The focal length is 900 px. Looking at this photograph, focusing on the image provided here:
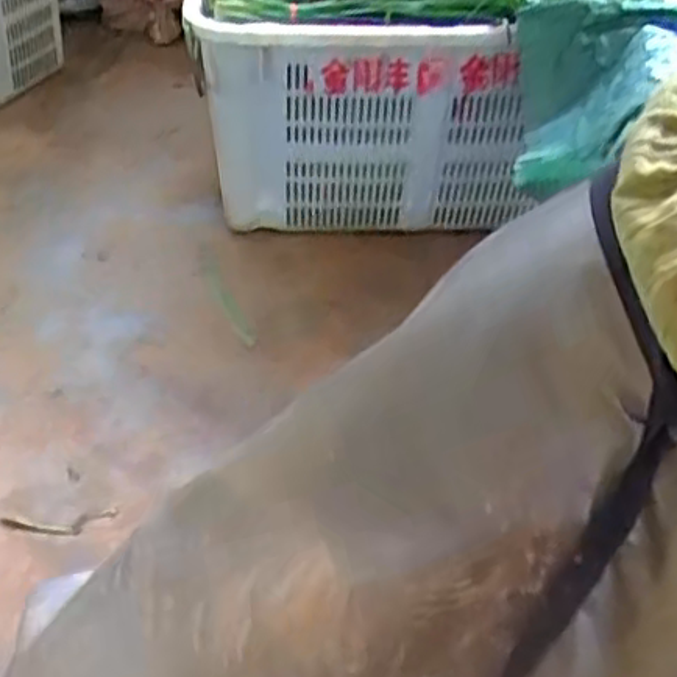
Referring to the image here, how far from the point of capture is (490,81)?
129.9 cm

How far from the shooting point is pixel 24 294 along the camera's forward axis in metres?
1.30

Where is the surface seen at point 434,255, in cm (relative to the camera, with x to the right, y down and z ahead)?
(15.5, -13.6, 147.2)

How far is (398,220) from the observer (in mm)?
1465

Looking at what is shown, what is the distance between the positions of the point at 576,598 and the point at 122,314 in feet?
3.87

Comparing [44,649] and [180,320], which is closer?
[44,649]

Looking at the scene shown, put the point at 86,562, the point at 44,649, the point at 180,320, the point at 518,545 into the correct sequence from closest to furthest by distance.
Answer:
the point at 518,545, the point at 44,649, the point at 86,562, the point at 180,320

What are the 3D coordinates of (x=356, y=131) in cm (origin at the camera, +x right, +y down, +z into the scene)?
(2.7, -31.0, 134.2)

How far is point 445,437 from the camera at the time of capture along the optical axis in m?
0.23

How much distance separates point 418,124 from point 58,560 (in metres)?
0.79

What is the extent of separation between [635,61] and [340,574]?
100.0 centimetres

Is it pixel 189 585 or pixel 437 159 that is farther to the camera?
pixel 437 159

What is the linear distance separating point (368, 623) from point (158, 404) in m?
0.98

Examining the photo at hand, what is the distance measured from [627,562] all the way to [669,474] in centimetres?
2.2

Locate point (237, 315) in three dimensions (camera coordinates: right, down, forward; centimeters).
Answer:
(-14.8, -3.3, 131.9)

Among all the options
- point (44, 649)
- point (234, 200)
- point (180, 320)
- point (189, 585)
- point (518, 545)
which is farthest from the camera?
point (234, 200)

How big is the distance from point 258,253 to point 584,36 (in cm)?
57.4

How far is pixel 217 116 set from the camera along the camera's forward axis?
4.251ft

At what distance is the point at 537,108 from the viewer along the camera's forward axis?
3.890 feet

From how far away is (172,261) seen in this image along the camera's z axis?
4.375ft

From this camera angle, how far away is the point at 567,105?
1.16m

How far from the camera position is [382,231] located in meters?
1.48

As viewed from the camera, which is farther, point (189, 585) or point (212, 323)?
point (212, 323)
